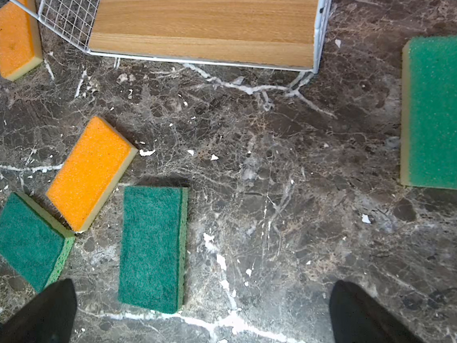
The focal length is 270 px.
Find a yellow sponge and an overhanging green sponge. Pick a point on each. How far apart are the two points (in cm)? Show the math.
Yellow sponge: at (103, 155), depth ~ 32.7 cm
Overhanging green sponge: at (30, 238), depth ~ 34.5 cm
Gap in the image plane ~ 14.1 cm
Depth gap = 34.5 - 32.7 = 1.8 cm
Distance = sqrt(gap in the image plane**2 + depth gap**2) = sqrt(14.1**2 + 1.8**2) = 14.2 cm
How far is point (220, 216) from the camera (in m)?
0.285
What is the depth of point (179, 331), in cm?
28.2
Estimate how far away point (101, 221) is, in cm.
33.6
